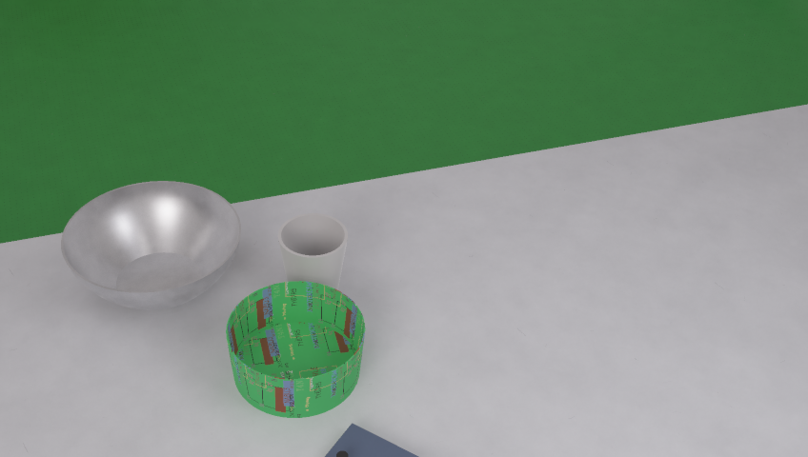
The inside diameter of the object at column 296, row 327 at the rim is 12.2 centimeters.
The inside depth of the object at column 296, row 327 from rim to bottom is 5.0 centimeters.
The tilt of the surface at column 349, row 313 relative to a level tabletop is 86 deg.
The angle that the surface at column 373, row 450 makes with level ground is 0 deg.
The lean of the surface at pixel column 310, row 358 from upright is 90 deg.
